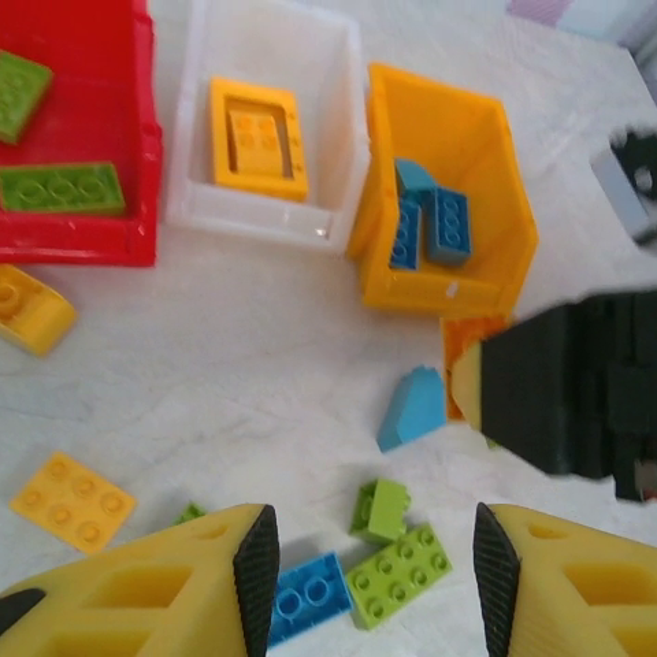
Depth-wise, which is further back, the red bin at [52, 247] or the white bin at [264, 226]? white bin
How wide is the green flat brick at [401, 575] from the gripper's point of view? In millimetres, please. 32
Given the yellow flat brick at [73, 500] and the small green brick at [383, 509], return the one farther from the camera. small green brick
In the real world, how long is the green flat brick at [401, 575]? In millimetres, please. 63
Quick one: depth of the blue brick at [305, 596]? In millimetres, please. 281
